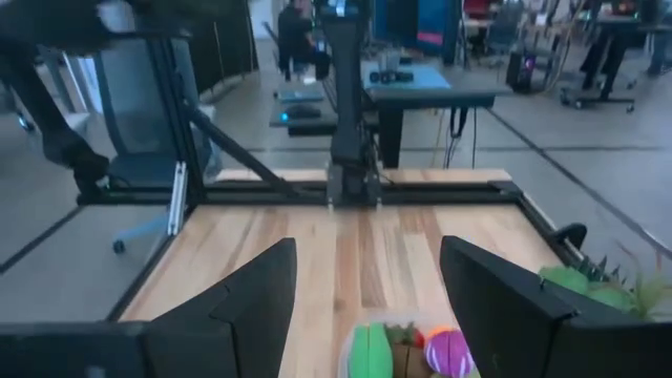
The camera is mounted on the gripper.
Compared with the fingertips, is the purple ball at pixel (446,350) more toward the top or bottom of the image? bottom
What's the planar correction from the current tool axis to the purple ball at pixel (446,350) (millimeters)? 106 millimeters right; 231 millimeters down
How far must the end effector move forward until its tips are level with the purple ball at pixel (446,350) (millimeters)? ~184 millimeters
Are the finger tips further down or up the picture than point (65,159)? down
